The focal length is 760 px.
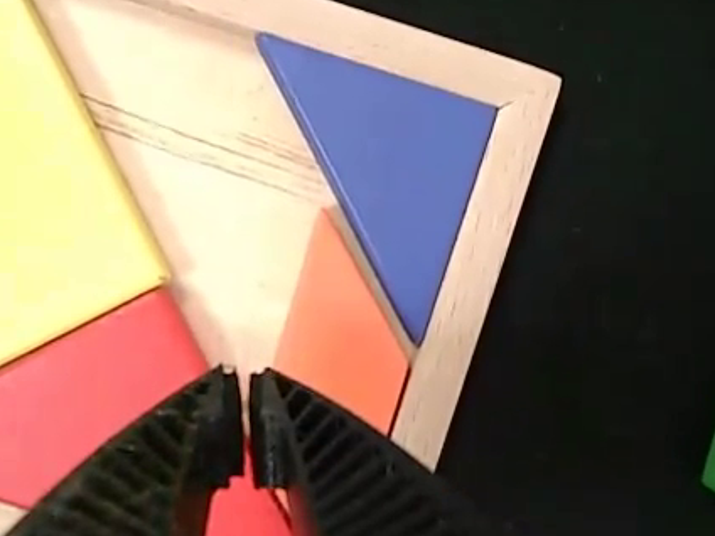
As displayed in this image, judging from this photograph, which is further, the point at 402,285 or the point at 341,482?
the point at 402,285

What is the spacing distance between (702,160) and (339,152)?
74mm

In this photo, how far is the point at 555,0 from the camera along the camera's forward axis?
0.158m

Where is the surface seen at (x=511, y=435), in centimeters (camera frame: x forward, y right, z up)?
(15.8, 3.1, -3.4)

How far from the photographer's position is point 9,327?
143mm

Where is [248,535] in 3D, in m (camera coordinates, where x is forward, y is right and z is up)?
(0.148, -0.021, -0.053)

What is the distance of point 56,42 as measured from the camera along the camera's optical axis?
0.148 m

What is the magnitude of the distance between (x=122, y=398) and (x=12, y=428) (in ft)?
0.072

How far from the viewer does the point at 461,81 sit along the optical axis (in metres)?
0.149

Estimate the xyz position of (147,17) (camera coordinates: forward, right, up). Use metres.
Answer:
(0.149, -0.041, 0.049)

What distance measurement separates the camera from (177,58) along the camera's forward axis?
15.0 centimetres

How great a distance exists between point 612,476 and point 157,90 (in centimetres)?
12.1

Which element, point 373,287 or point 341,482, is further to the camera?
point 373,287

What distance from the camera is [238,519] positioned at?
0.486 feet

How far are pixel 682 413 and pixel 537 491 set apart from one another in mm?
33

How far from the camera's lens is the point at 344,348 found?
15.0cm

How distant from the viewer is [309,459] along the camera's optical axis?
0.357ft

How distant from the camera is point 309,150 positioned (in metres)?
0.153

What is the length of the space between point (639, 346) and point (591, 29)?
6.5cm

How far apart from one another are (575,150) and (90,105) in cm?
9.7
